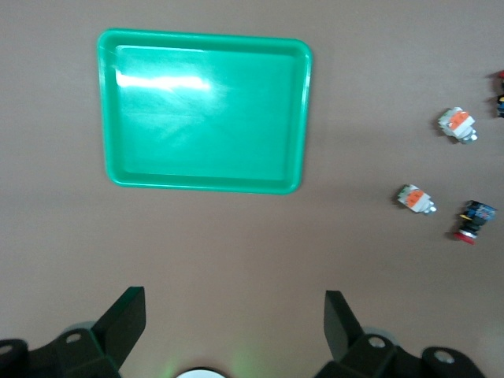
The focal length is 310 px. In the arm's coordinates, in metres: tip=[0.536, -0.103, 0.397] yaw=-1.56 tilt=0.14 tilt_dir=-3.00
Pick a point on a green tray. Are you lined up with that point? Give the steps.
Green tray: at (205, 110)
Where the gripper would land: (244, 176)
Gap right in the image ≈ -0.062 m
Gap up in the image ≈ 0.117 m
Image right, in the arm's axes = (cos(yaw), sin(yaw)) = (cos(-1.56), sin(-1.56)) = (0.011, -1.000)
Image up, in the arm's axes = (-sin(yaw), cos(yaw)) = (1.000, 0.011)
Move = gap right * image right + gap up * image up = -0.062 * (0.011, -1.000) + 0.117 * (1.000, 0.011) = (0.116, 0.063) m
New position = tip + move = (0.536, -0.103) + (0.116, 0.063) = (0.652, -0.040) m
Length of the move = sqrt(0.116^2 + 0.063^2) = 0.132 m
Lined up (within 0.02 m)? 0.132 >= 0.02, so no
